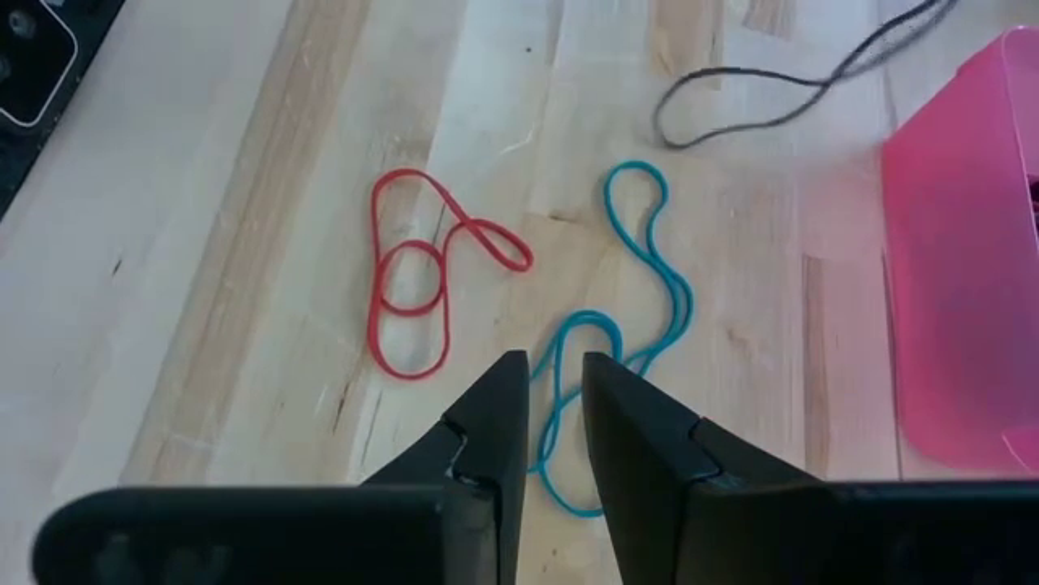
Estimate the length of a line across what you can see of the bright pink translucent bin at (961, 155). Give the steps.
True size ≈ 17.2 cm
Opposite edges: (961, 67), (961, 467)
Size in pixels = 467 - 67 = 400 px
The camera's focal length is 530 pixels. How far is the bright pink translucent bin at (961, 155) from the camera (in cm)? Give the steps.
Depth = focal length · true size / size in pixels = 530 · 17.2 / 400 = 22.8 cm
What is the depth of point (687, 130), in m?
0.256
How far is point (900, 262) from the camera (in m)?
0.247
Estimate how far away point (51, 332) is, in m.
0.180
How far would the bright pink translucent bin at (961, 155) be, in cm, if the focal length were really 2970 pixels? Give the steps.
Depth = focal length · true size / size in pixels = 2970 · 17.2 / 400 = 127.7 cm
